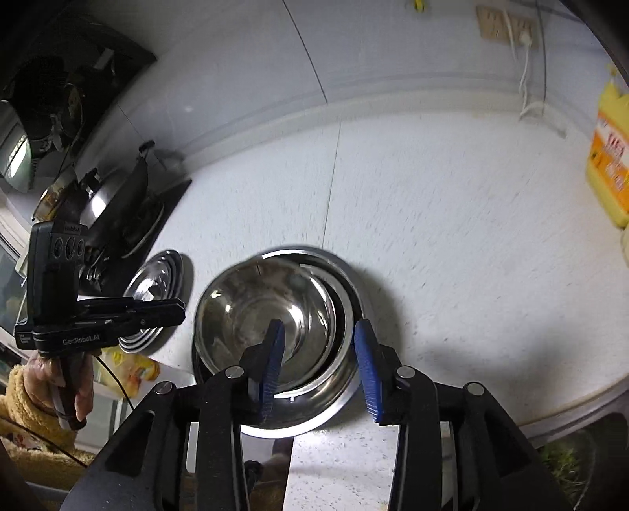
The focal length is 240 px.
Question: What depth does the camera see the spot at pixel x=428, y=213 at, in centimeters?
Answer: 27.3

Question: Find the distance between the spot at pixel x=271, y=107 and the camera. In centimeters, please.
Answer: 46.8

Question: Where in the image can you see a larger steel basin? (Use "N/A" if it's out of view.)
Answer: x=346, y=275

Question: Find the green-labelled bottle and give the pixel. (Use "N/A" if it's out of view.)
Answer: N/A

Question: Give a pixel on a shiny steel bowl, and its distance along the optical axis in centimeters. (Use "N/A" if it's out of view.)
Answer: x=256, y=306, 23.0 centimeters

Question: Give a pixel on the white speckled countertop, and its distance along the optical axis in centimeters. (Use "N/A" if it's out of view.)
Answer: x=452, y=236, 24.6 centimeters

